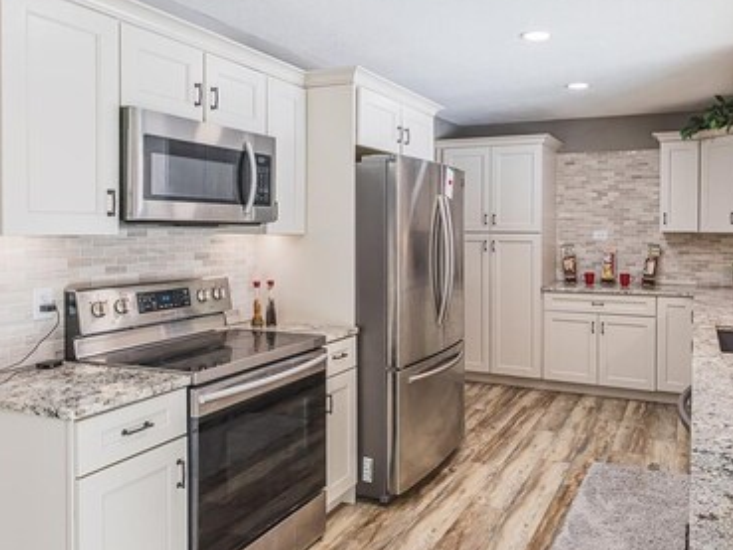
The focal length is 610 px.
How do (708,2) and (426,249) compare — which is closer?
(708,2)

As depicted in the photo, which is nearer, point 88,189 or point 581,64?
point 88,189

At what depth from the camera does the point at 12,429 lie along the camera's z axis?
1994mm

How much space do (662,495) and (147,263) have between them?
2.72 metres

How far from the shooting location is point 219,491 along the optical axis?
2300 mm

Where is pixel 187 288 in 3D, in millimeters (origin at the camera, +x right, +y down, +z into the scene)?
(-771, 52, 2869)

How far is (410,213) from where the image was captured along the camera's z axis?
3124 millimetres

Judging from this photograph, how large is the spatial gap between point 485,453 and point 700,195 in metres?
2.67

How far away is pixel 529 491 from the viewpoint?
3201 mm

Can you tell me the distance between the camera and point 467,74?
379 cm

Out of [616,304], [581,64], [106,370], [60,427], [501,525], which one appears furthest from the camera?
[616,304]

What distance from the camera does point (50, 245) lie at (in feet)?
7.93

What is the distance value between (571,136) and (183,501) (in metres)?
4.42

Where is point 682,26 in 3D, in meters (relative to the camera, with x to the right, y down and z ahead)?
(1.53, -1.21, 2.70)

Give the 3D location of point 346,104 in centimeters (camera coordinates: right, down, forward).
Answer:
(-9, -86, 307)

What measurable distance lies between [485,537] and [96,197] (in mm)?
2129

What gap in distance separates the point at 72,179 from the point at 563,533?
2438 mm

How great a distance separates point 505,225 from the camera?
16.6 ft

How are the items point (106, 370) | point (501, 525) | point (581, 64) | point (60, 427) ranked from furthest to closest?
point (581, 64) > point (501, 525) > point (106, 370) > point (60, 427)

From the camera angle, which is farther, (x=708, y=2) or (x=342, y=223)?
(x=342, y=223)

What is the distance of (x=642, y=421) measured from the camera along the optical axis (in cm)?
419

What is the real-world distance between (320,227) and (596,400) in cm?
288

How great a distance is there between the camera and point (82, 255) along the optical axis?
2.53 metres
